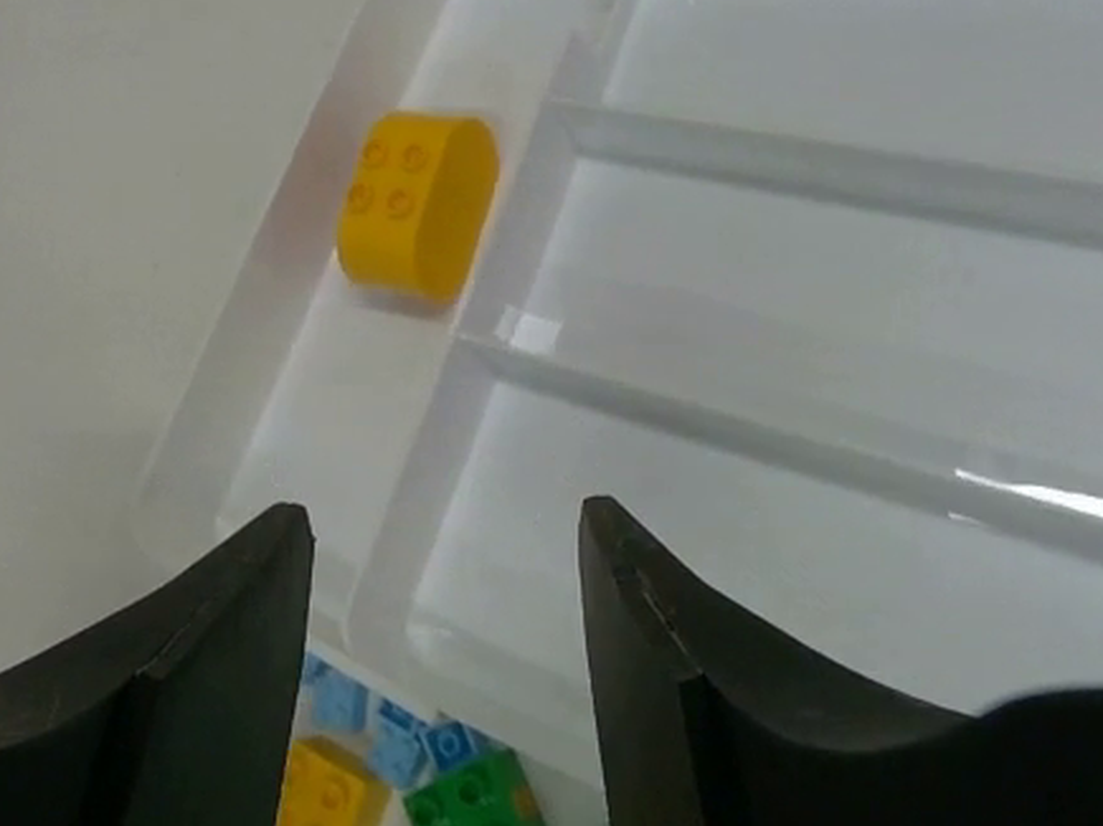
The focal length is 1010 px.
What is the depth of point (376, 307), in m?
0.363
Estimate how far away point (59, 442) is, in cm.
41.8
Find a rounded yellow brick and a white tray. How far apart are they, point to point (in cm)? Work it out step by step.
Rounded yellow brick: pixel (427, 168), depth ~ 32.1 cm
White tray: pixel (883, 264), depth ~ 28.8 cm
Offset across the image ~ 13.8 cm
Depth offset = 32.1 - 28.8 = 3.3 cm
Distance = sqrt(offset across the image**2 + depth offset**2) = sqrt(13.8**2 + 3.3**2) = 14.2 cm
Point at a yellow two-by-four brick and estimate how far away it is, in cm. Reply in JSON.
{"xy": [330, 809], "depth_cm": 30.2}
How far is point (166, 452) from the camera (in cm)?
33.9
